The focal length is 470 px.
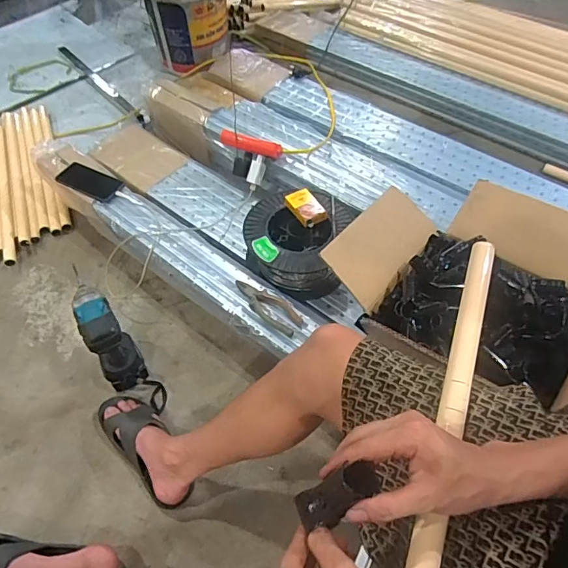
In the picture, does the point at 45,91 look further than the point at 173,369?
Yes

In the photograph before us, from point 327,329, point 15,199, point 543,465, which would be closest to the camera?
point 543,465

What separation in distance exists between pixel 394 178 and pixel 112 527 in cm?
101.0

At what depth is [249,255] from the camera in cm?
101.1

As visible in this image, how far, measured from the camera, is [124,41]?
5.889 feet

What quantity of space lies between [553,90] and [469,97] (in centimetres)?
24.6

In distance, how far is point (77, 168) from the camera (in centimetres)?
115.9

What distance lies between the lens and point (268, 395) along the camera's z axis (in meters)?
0.647

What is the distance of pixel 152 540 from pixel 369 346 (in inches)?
22.46

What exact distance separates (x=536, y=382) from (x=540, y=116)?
38.96 inches

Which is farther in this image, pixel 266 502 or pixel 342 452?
pixel 266 502

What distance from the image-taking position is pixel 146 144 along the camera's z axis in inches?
51.20

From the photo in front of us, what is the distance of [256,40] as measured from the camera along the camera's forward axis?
68.17 inches

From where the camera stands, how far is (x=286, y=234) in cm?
101.3

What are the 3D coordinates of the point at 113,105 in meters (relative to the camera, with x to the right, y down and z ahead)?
(-0.577, -0.601, 1.582)

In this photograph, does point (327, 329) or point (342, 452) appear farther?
point (327, 329)

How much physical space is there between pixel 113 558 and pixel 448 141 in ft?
4.129

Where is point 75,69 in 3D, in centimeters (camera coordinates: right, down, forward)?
(-72.5, -74.8, 163.5)

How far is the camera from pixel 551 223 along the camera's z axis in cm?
89.0

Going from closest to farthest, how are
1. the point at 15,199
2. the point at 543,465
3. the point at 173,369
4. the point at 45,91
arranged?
1. the point at 543,465
2. the point at 173,369
3. the point at 15,199
4. the point at 45,91

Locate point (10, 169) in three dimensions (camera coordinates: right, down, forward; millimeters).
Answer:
(-783, -327, 1340)

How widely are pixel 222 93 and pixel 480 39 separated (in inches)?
33.44

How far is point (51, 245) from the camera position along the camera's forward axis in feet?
4.035
